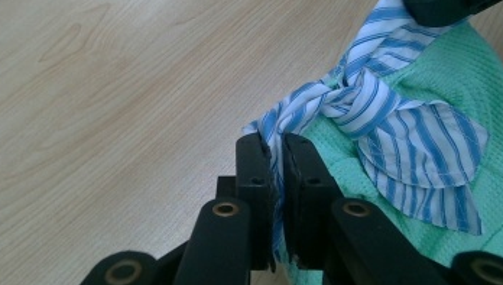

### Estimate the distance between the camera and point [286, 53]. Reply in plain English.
The camera is separated from point [286, 53] by 20.9 cm.

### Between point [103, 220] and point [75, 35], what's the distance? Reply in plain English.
The actual distance between point [103, 220] and point [75, 35] is close to 12.7 cm.

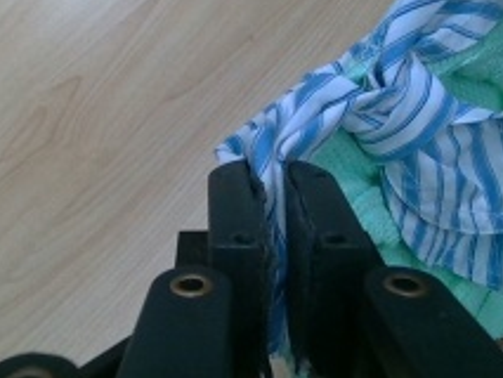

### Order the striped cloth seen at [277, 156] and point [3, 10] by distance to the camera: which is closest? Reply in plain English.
The nearer to the camera, of the striped cloth seen at [277, 156] and point [3, 10], is the striped cloth seen at [277, 156].

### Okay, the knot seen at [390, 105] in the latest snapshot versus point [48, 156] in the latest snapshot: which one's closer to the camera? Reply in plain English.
Between the knot seen at [390, 105] in the latest snapshot and point [48, 156] in the latest snapshot, the one closer to the camera is the knot seen at [390, 105] in the latest snapshot.

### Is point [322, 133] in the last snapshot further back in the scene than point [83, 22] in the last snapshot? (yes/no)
no

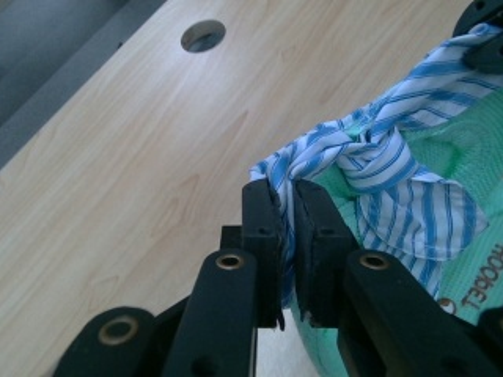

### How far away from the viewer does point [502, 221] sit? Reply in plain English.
By my estimate, point [502, 221] is 20.8 cm from the camera.

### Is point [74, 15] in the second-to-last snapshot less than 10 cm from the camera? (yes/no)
no

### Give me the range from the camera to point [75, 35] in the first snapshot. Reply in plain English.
In camera coordinates, point [75, 35] in the first snapshot has a depth of 20.5 cm.

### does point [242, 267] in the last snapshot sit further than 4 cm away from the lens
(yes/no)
yes

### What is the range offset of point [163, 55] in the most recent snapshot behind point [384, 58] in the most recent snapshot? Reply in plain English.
The distance from the camera to point [163, 55] in the most recent snapshot exceeds that to point [384, 58] in the most recent snapshot by 6.2 cm.

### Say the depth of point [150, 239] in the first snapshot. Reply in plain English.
Point [150, 239] in the first snapshot is at a depth of 16.1 cm.

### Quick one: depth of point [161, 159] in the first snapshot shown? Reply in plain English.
The photo places point [161, 159] in the first snapshot shown at a depth of 17.7 cm.

